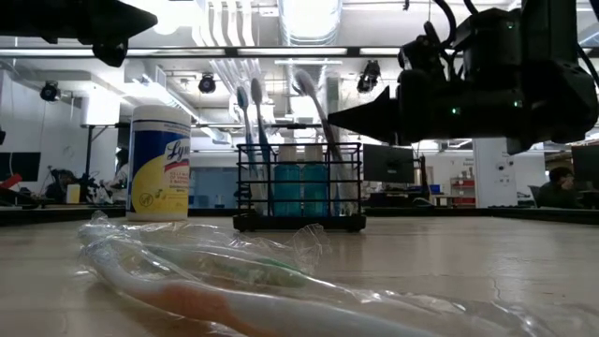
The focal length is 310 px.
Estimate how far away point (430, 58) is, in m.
0.306
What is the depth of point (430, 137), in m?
0.338
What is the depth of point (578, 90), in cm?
29.8
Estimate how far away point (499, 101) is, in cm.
31.0
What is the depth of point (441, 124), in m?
0.323
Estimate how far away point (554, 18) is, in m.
0.336
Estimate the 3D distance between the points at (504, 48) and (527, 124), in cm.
8.1
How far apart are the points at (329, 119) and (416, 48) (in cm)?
11.8
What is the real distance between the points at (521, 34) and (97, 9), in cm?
50.8
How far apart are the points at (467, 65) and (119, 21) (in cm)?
42.6
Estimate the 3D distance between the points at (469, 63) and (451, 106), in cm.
6.2
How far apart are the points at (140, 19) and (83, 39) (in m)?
0.087
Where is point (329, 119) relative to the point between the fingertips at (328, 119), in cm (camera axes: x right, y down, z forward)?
0.2, 0.1, -0.6
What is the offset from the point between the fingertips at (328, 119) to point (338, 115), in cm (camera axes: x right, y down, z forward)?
1.1, -0.3, -1.1
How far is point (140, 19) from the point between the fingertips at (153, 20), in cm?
1.7
